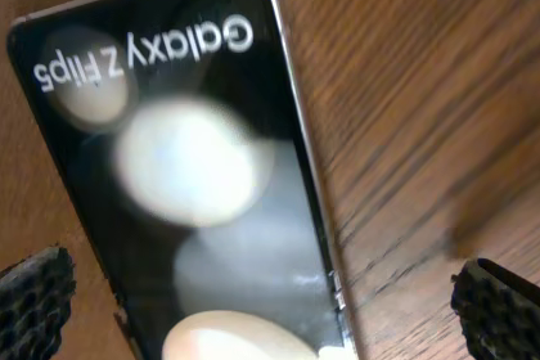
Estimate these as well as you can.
What is the Euclidean distance from the gripper fingertips to the phone seen at [153, 66]? No need to be exact.
Roughly 5 cm.

